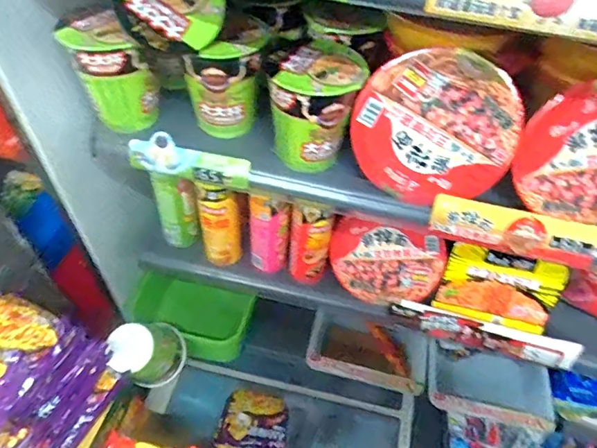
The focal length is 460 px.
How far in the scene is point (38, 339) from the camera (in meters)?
0.582

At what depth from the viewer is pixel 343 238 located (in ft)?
2.558

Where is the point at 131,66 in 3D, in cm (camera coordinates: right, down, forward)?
(-20.5, -19.4, 56.1)

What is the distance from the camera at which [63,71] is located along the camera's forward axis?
65.2 centimetres

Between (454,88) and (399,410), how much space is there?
84.0 cm

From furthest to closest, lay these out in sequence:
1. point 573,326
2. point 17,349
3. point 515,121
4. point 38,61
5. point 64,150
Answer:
point 573,326, point 64,150, point 38,61, point 17,349, point 515,121

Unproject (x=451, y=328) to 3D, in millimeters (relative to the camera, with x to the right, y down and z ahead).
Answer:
(257, 176, 768)

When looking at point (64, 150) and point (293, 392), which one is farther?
point (293, 392)

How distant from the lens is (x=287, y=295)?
0.819 meters

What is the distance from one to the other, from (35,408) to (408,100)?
2.032ft

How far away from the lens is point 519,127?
50.9 centimetres

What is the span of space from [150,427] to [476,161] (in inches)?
35.04

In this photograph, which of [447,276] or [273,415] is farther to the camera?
[273,415]

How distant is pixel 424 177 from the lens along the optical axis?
56.2 cm

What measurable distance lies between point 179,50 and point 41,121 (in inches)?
10.94

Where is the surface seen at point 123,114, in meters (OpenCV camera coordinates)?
(-0.232, -0.146, 0.606)

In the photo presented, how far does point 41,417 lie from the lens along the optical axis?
615 mm

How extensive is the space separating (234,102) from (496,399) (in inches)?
33.03

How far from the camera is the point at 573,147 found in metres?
0.517

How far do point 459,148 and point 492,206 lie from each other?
8.5cm

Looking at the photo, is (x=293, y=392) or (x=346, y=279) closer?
(x=346, y=279)

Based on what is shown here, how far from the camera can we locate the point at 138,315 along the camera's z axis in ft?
3.028

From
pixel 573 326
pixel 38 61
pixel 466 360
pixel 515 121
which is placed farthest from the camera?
pixel 466 360
